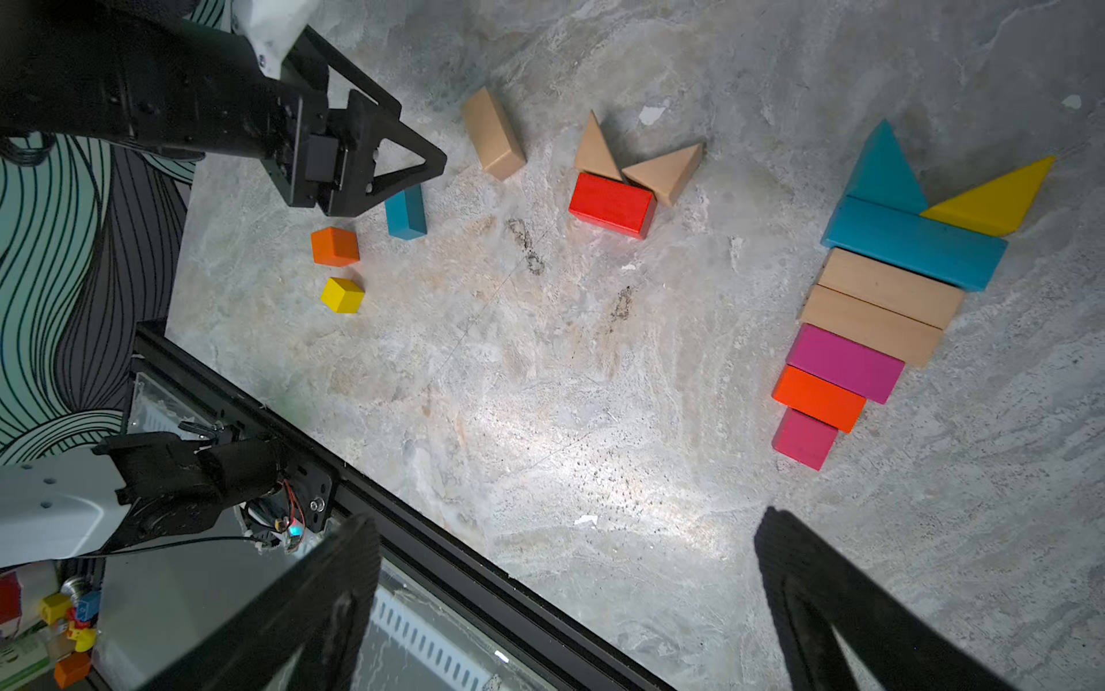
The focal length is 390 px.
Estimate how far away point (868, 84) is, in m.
0.266
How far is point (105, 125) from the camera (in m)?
0.177
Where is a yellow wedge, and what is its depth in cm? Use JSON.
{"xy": [991, 200], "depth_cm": 22.4}
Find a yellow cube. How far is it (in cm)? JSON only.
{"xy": [342, 294], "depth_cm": 38.5}
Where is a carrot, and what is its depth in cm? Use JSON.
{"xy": [879, 300], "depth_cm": 25.2}
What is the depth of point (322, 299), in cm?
39.7
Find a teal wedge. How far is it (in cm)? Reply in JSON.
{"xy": [885, 168], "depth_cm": 23.9}
